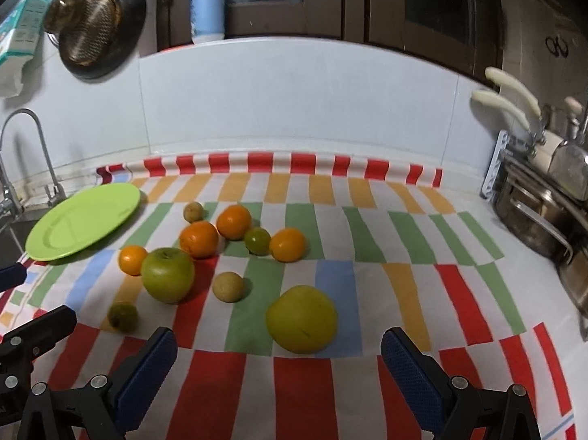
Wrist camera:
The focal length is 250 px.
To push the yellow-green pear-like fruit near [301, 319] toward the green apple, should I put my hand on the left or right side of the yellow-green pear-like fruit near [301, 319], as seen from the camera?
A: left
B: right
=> B
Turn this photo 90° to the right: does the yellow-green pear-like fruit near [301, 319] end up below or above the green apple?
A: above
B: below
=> B
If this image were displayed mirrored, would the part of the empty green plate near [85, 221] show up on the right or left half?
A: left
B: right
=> B
